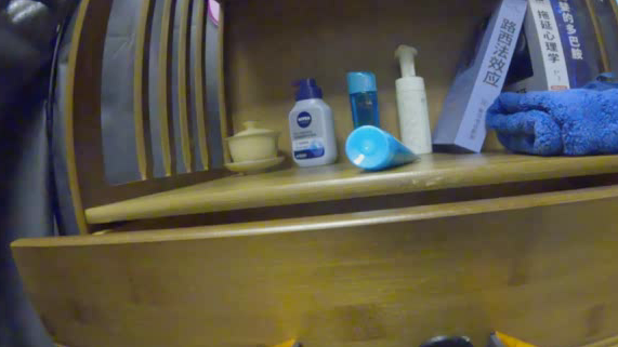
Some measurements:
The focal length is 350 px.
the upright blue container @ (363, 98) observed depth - 48.9cm
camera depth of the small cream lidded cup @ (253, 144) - 49.7cm
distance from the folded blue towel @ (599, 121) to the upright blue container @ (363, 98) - 33.7cm
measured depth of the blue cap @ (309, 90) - 49.5cm
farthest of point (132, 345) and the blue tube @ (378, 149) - The blue tube @ (378, 149)
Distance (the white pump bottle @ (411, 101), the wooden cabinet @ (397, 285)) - 41.6cm
